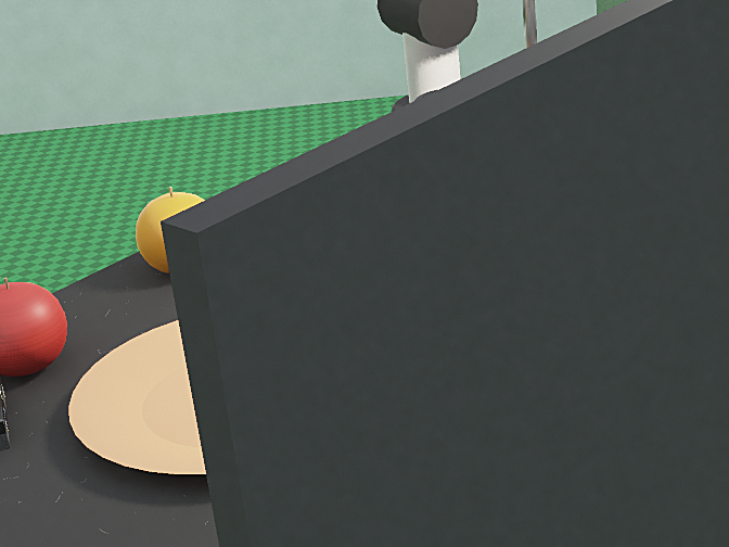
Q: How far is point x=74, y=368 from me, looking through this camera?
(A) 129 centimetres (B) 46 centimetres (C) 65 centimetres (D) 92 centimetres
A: A
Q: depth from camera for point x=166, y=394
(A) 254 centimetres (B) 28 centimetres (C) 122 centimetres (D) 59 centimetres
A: C
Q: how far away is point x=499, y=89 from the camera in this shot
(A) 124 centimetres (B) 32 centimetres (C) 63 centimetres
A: C
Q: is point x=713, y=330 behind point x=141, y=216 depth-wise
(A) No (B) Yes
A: A
